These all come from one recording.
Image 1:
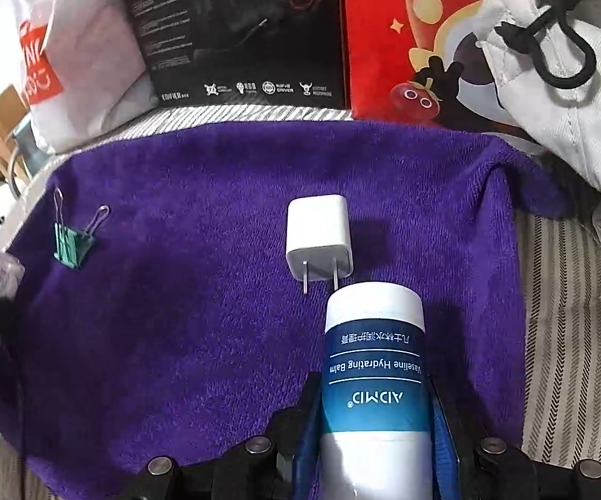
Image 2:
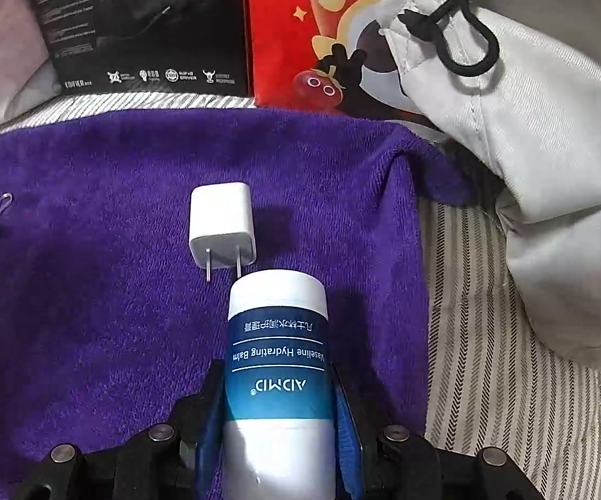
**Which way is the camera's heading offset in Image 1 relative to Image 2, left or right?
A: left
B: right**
A

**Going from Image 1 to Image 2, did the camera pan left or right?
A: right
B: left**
A

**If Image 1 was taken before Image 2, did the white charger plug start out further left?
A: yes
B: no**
B

